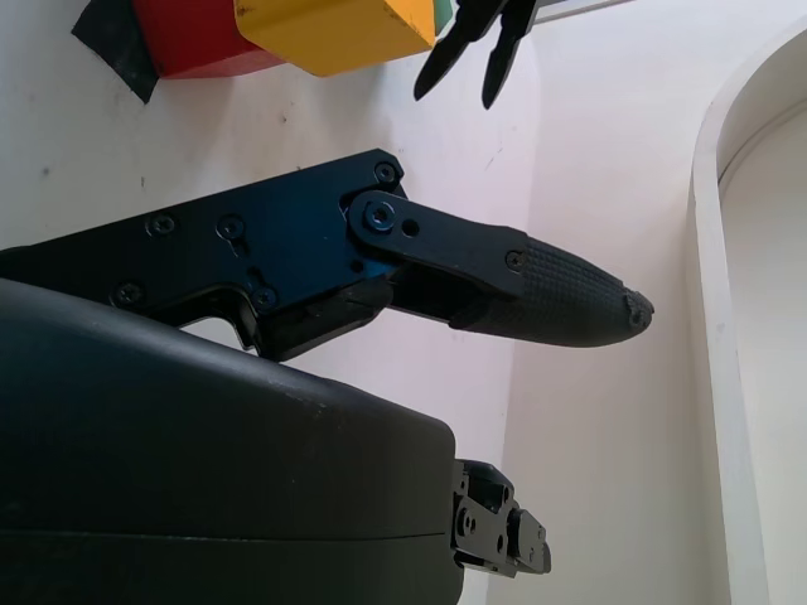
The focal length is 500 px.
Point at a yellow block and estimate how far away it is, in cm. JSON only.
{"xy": [325, 37], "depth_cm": 15.5}
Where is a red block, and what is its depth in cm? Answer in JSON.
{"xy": [194, 40], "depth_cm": 16.5}
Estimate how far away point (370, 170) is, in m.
0.095
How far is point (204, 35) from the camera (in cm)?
16.3
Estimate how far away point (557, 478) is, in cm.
71.4
